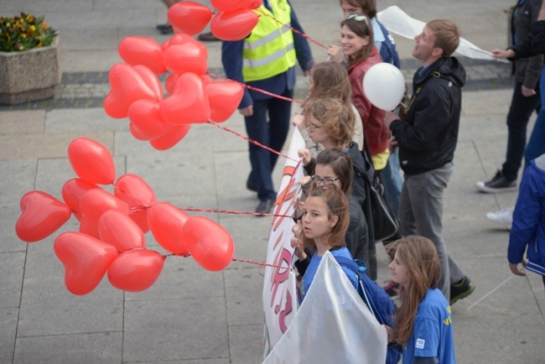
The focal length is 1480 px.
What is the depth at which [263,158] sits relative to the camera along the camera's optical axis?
38.1 feet

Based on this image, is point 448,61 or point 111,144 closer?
point 448,61

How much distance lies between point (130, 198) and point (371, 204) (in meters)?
1.47

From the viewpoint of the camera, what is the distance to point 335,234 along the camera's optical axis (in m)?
6.83

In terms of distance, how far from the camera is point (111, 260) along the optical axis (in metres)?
6.81

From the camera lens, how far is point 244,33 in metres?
9.39

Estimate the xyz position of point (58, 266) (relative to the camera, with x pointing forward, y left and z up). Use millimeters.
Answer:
(10230, 1476, -581)

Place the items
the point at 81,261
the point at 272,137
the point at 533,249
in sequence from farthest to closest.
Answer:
the point at 272,137
the point at 533,249
the point at 81,261

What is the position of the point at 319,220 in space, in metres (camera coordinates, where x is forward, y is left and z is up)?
(6.77, -0.22, -0.17)

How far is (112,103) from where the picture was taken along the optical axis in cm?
792

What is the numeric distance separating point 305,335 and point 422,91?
283 centimetres

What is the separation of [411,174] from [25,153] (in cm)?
482

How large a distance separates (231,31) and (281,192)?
1.30 m

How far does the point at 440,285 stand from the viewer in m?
9.10

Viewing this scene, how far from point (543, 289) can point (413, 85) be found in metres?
1.90

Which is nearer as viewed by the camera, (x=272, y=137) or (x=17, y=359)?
(x=17, y=359)

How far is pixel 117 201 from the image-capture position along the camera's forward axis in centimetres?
733

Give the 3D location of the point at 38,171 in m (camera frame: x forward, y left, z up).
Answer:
(12.39, 1.95, 0.09)

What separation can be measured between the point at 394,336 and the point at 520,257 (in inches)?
66.0

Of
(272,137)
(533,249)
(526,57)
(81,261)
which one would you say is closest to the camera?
(81,261)

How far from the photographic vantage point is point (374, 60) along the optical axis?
960 cm

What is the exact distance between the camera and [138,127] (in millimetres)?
7735

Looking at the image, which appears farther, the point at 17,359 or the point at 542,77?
the point at 542,77
